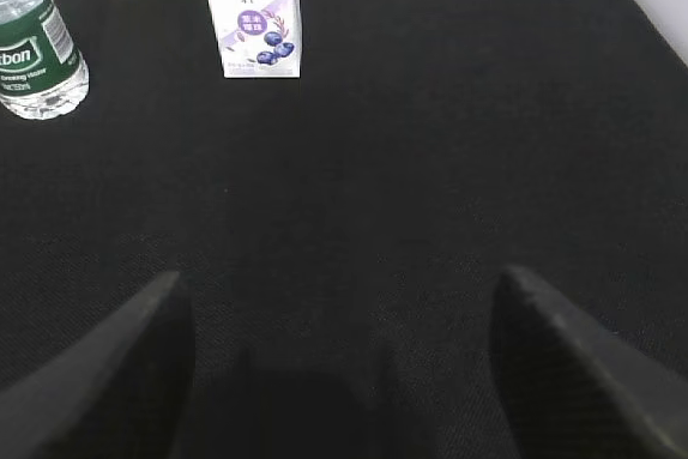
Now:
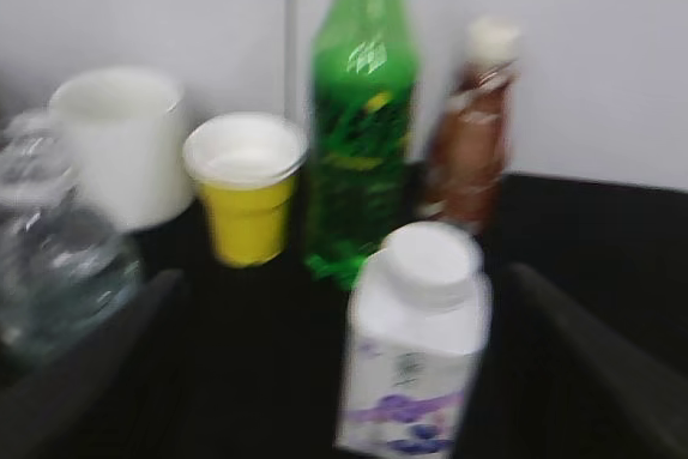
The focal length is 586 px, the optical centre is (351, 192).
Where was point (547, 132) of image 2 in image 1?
out of view
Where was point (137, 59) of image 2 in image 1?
out of view
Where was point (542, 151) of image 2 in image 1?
out of view
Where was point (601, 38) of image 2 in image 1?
out of view
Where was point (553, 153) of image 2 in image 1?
out of view
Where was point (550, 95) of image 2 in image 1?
out of view
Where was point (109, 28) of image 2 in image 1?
out of view
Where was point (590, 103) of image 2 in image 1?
out of view
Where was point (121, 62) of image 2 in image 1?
out of view
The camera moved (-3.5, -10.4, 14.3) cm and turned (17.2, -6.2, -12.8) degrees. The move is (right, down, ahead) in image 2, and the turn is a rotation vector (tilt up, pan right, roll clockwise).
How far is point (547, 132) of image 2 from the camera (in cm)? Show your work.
Match in image 1: out of view, so can't triangulate
Depth ~ 53.3 cm
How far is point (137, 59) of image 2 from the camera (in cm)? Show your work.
Match in image 1: out of view, so can't triangulate
Depth ~ 53.8 cm
